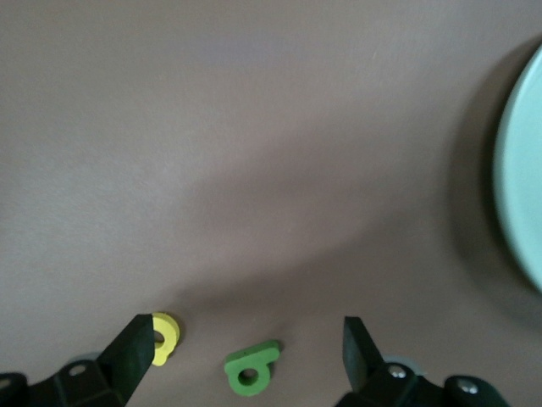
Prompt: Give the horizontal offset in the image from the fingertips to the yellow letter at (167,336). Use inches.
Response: Probably 2 in to the left.

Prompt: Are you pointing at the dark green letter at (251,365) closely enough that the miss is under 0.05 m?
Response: Yes

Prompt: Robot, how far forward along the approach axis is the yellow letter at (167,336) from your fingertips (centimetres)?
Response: Roughly 2 cm ahead of the tips.

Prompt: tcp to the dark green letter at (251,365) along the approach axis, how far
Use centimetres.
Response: 2 cm from the fingertips.

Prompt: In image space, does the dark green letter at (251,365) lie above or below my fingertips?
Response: The dark green letter at (251,365) appears below the fingertips in the camera image.

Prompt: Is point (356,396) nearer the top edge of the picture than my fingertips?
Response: No.

